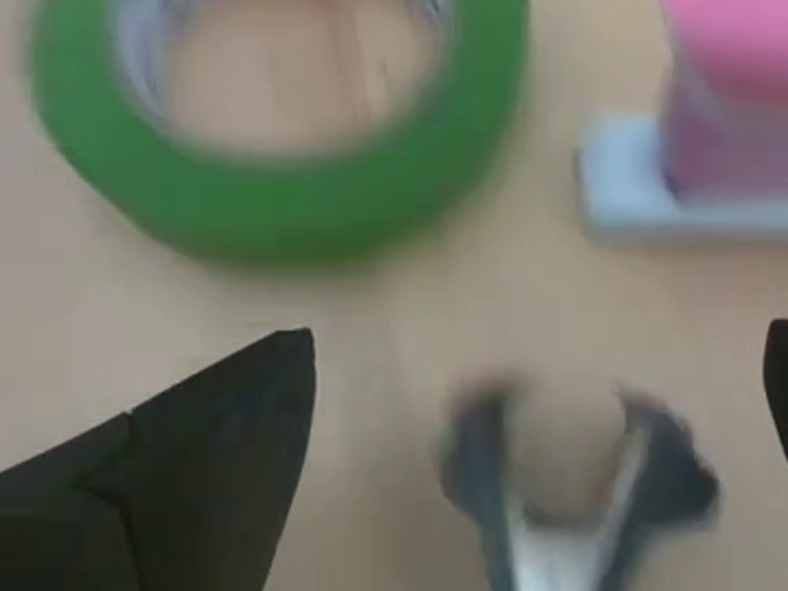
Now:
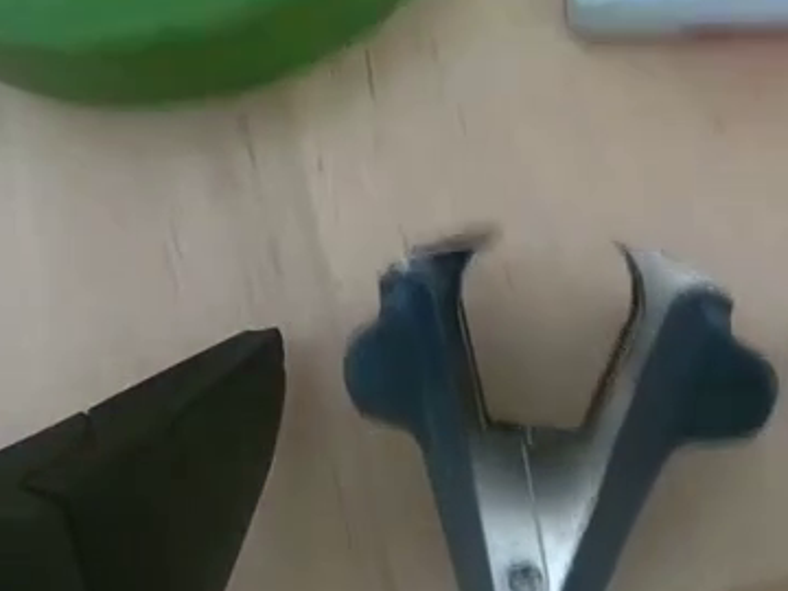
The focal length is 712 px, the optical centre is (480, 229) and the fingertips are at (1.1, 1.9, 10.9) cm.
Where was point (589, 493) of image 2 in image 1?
[595, 562]
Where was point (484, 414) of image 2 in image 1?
[523, 502]
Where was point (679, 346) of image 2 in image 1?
[659, 460]
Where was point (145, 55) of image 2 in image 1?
[289, 244]
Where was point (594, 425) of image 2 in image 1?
[599, 513]
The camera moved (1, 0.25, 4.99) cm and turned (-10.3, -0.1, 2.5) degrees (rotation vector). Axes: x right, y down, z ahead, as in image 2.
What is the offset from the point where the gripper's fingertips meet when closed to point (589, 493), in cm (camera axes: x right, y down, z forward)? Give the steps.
Same point in image 1: (595, 562)
Lens distortion: small
With the camera's turn undone = (595, 562) rotated by (10.3, 0.1, -2.5) degrees = (600, 412)
Disparity in y = 412 - 493 = -81 px
Pixels from centre = 412 - 229 = 183 px
Depth = (focal length · move down - pixels from centre · move ahead) / disparity = (712 · 0.25 - 183 · 4.99) / (-81) = (178 - 913.17) / (-81) = -735.17 / (-81) = 9.1 cm
Right of the camera = (x - centre x) · depth / focal length = (589 - 480) · 9.1 / 712 = 1.4 cm
Down from the camera = (y - centre y) · depth / focal length = (493 - 229) · 9.1 / 712 = 3.4 cm
Offset = (right, down, depth) - fingertips = (1.4, 3.4, 9.1) - (1.1, 1.9, 10.9) = (0.3, 1.5, -1.8) cm
Between the fingers? yes
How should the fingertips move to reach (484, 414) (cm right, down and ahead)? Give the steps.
Same point in image 1: (523, 502)
Lens distortion: small
With the camera's turn undone = (523, 502) rotated by (10.3, 0.1, -2.5) degrees = (531, 361)
Disparity in y = 361 - 414 = -53 px
Pixels from centre = 361 - 229 = 132 px
Depth = (focal length · move down - pixels from centre · move ahead) / disparity = (712 · 0.25 - 132 · 4.99) / (-53) = (178 - 658.68) / (-53) = -480.68 / (-53) = 9.1 cm
Right of the camera = (x - centre x) · depth / focal length = (484 - 480) · 9.1 / 712 = 0.1 cm
Down from the camera = (y - centre y) · depth / focal length = (414 - 229) · 9.1 / 712 = 2.4 cm
Offset = (right, down, depth) - fingertips = (0.1, 2.4, 9.1) - (1.1, 1.9, 10.9) = (-1.0, 0.5, -1.8) cm
Between the fingers? yes
